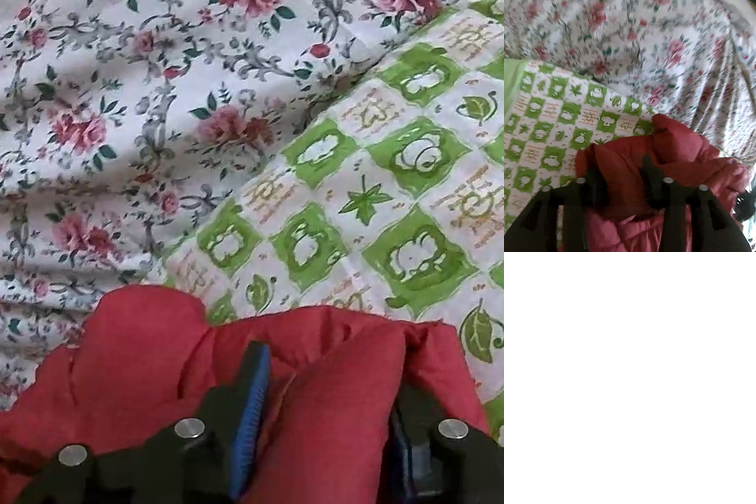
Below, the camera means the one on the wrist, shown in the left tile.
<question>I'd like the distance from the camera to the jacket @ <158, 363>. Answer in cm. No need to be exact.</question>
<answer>20 centimeters or so.</answer>
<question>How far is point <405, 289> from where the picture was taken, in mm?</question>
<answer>The depth is 170 millimeters.</answer>
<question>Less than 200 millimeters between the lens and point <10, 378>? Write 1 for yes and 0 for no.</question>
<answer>0</answer>
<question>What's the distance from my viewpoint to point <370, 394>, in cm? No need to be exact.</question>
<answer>Close to 8 centimeters.</answer>
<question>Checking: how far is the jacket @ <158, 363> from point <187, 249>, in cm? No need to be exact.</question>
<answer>Around 10 centimeters, point to point.</answer>
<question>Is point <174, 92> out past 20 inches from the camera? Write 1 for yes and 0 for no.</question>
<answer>0</answer>
